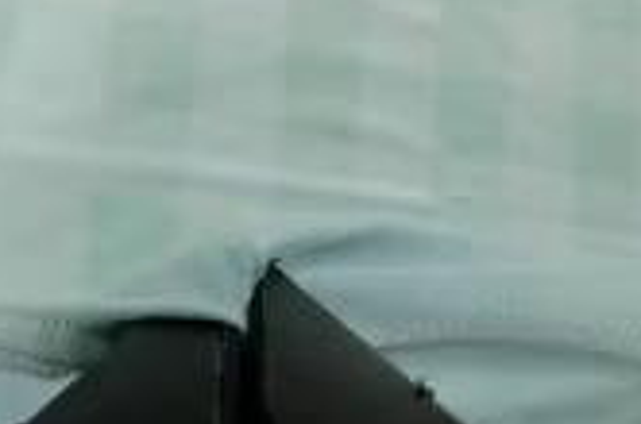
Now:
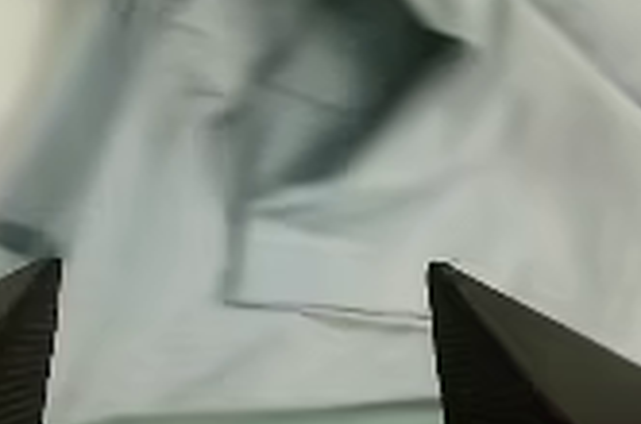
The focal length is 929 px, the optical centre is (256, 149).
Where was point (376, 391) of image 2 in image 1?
out of view
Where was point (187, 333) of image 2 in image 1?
out of view
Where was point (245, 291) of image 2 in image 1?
out of view
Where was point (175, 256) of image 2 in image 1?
out of view
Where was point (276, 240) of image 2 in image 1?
out of view
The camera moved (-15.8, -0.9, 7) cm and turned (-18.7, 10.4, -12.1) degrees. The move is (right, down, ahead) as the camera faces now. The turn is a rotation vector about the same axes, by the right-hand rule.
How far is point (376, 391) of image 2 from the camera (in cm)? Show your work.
Match in image 1: out of view, so can't triangulate
Estimated depth ≈ 33.1 cm
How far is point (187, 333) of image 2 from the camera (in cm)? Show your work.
Match in image 1: out of view, so can't triangulate
Estimated depth ≈ 28.9 cm
